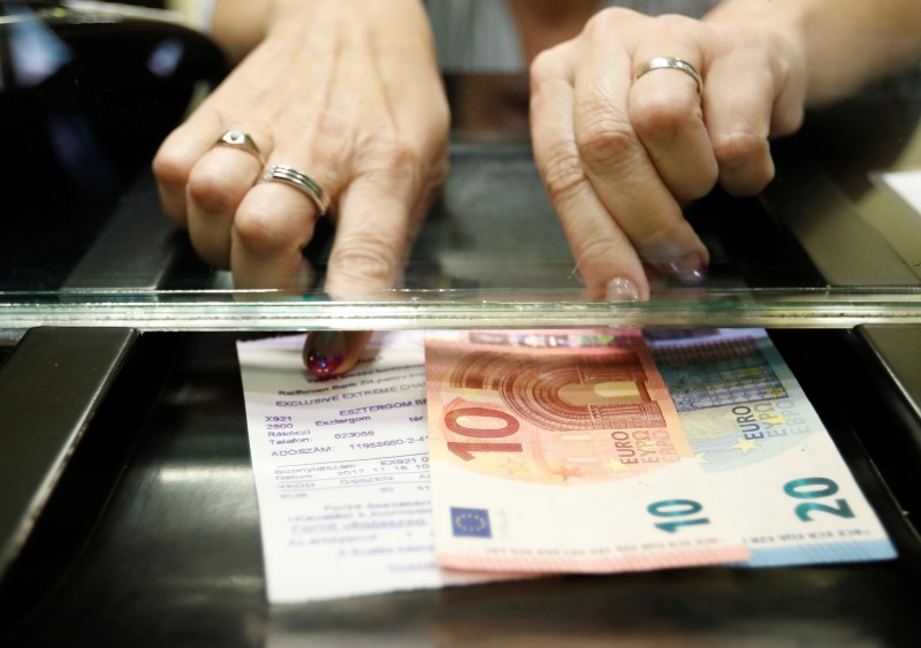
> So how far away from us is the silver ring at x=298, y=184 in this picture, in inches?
Roughly 12.9 in.
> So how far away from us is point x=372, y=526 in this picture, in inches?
Roughly 10.1 in.
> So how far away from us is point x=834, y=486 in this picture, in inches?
Roughly 10.4 in.
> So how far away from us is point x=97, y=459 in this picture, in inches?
Roughly 10.5 in.
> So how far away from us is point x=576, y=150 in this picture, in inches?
Roughly 12.5 in.
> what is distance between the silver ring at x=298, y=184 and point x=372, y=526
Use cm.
Close to 11.2 cm.
